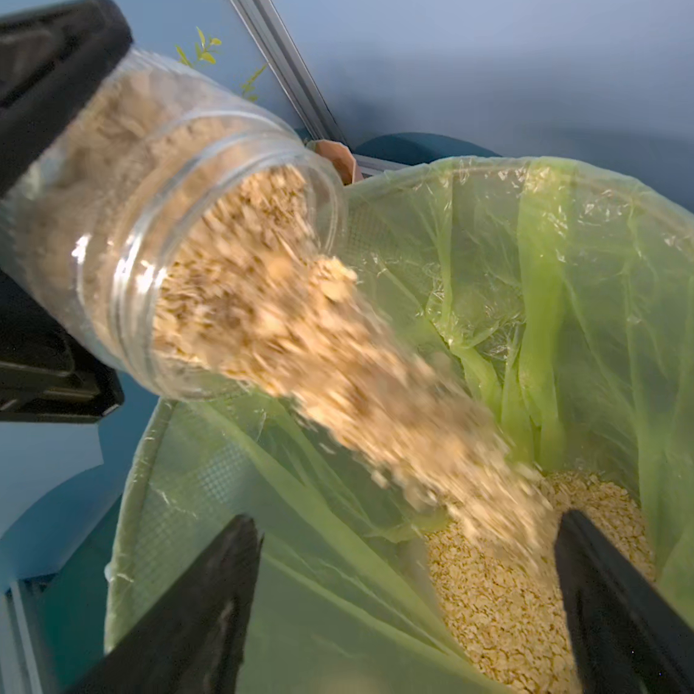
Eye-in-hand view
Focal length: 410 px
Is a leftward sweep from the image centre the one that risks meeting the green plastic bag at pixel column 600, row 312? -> no
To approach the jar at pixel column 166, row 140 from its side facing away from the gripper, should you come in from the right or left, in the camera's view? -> left
